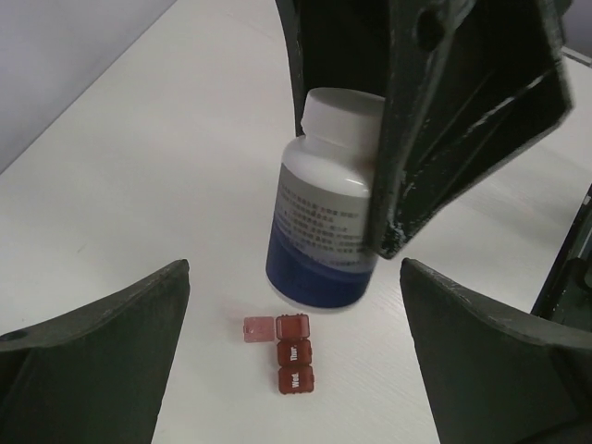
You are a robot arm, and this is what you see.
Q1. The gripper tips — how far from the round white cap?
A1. Around 63 millimetres.

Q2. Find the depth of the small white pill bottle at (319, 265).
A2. Around 146 millimetres.

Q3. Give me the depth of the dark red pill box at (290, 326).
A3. Around 422 millimetres.

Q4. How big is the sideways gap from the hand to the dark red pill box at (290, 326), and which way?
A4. 7 millimetres left.

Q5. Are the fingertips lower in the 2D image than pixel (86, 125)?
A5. Yes.

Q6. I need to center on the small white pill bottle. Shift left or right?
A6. Right.

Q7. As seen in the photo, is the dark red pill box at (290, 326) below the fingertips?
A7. Yes.

